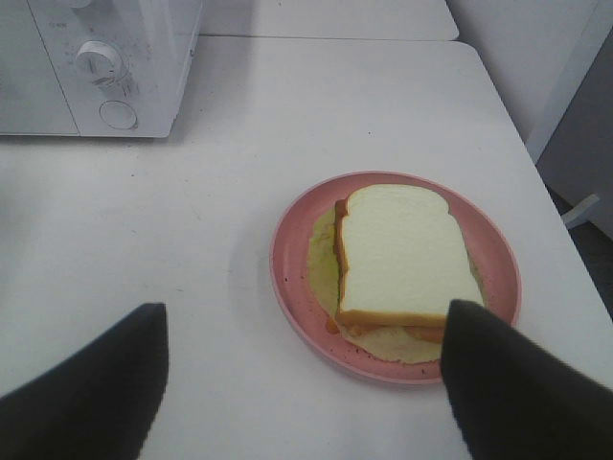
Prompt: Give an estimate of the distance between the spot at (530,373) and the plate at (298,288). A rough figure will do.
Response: 13in

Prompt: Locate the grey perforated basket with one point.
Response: can't see any grey perforated basket

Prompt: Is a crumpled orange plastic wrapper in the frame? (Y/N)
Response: N

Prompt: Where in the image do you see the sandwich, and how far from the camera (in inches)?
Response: (397,254), 15in

